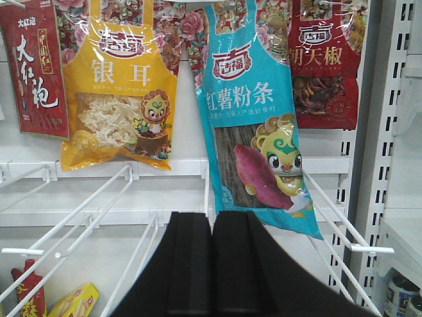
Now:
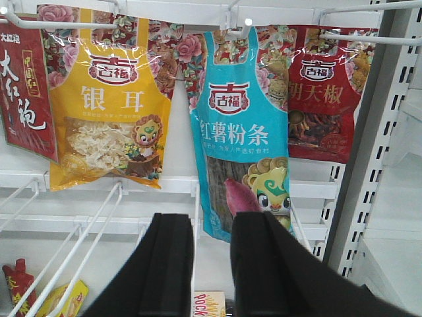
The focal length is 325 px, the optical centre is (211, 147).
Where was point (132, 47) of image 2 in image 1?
[139, 25]
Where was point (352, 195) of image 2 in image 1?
[366, 175]
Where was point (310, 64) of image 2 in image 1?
[308, 29]
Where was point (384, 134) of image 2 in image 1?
[390, 104]
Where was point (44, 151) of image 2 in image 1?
[56, 130]
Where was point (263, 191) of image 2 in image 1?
[273, 151]
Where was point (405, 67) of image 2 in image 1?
[401, 34]
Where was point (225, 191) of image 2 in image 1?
[235, 159]
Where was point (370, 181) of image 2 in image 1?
[383, 155]
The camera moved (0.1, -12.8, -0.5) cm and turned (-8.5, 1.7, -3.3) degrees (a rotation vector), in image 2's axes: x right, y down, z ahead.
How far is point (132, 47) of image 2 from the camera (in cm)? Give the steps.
Match in image 1: (139, 25)
Lens distortion: small
Corrected for the turn = (139, 25) rotated by (8.5, -1.7, 3.3) degrees = (132, -40)
Shift in y = -40 − 47 = -87 px
Pixels from centre = -40 − 147 = -187 px
Depth = (focal length × move down − pixels from centre × move ahead) / shift = (325 × (-12.8) − (-187) × (-0.5)) / (-87) = (-4160 − 93.5) / (-87) = -4253.5 / (-87) = 48.9 cm
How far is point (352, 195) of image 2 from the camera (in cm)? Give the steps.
Match in image 1: (366, 175)
Lens distortion: small
Corrected for the turn = (366, 175) rotated by (8.5, -1.7, 3.3) degrees = (353, 135)
Shift in y = 135 − 195 = -60 px
Pixels from centre = 135 − 147 = -12 px
Depth = (focal length × move down − pixels from centre × move ahead) / shift = (325 × (-12.8) − (-12) × (-0.5)) / (-60) = (-4160 − 6) / (-60) = -4166 / (-60) = 69.4 cm
